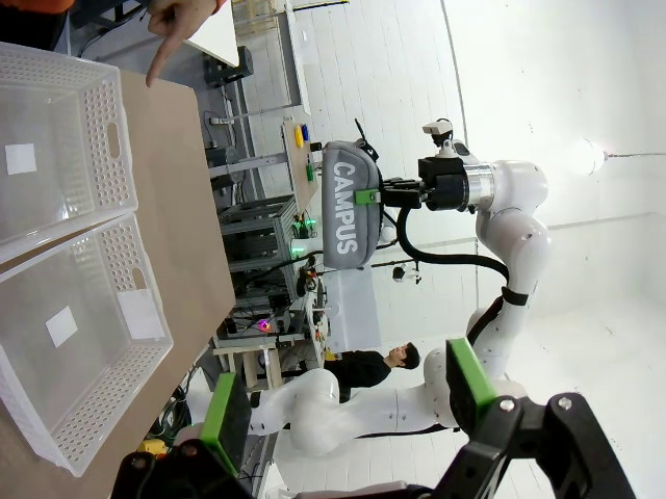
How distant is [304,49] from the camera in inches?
145.72

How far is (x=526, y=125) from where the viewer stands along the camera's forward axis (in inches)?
142.72

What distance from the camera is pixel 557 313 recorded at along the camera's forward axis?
417.1 centimetres

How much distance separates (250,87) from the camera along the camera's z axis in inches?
150.57

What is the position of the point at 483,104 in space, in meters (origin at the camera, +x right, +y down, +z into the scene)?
(1.610, -1.621, 3.643)

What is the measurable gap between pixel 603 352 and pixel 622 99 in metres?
2.94

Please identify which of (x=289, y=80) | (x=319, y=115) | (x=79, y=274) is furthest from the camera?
(x=319, y=115)

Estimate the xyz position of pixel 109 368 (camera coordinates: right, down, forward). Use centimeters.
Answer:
(-32.0, 16.3, 45.8)

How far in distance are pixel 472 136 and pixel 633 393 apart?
3.09m

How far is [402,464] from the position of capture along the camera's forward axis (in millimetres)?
2513

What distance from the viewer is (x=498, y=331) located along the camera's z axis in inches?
25.00

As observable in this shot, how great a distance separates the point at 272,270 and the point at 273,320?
15.80 inches

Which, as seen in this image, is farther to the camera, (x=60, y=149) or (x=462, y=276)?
(x=462, y=276)

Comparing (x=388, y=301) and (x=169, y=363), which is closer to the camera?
(x=169, y=363)

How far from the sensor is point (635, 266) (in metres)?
3.84

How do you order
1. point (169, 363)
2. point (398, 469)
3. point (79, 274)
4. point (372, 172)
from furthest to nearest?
point (398, 469) > point (169, 363) > point (372, 172) > point (79, 274)

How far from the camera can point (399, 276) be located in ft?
12.35

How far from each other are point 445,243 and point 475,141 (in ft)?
3.86

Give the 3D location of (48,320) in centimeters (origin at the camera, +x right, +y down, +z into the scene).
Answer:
(-34.2, 7.9, 35.7)

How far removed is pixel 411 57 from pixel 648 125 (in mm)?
3108

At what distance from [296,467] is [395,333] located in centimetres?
214.0

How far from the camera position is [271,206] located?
8.975 feet
